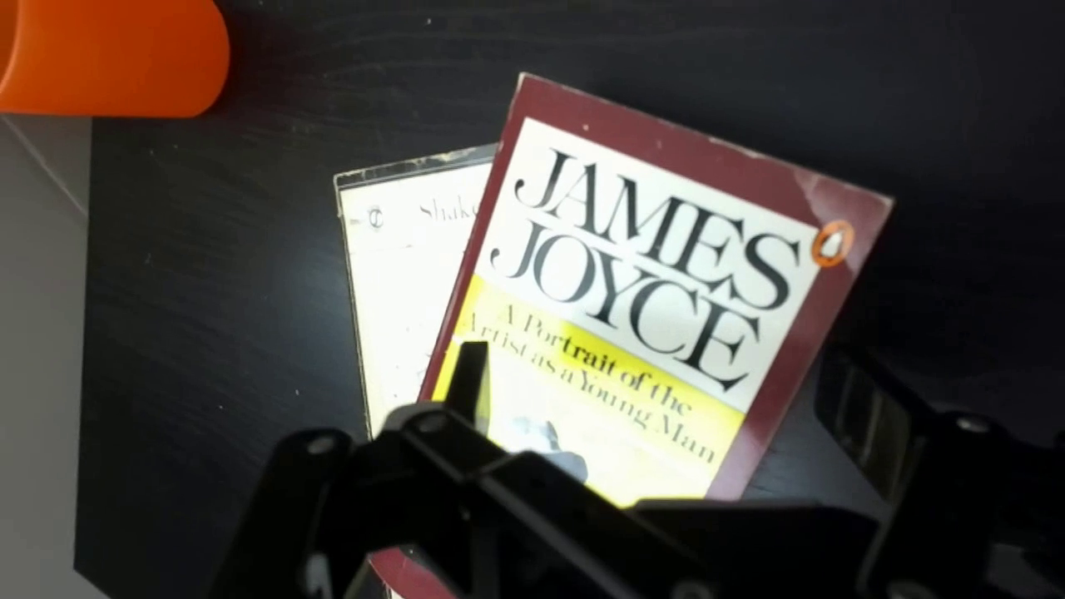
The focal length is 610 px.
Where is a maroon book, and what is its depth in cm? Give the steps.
Pixel: (667, 250)
Endpoints: (465, 251), (807, 369)
Size in the image = √((807 − 465)² + (369 − 251)²) = 362 px
Physical size ≈ 10.2 cm
Depth = focal length × physical size / size in the image = 610 × 10.2 / 362 = 17.2 cm
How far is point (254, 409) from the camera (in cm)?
29.5
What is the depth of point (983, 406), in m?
0.162
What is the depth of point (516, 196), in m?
0.180
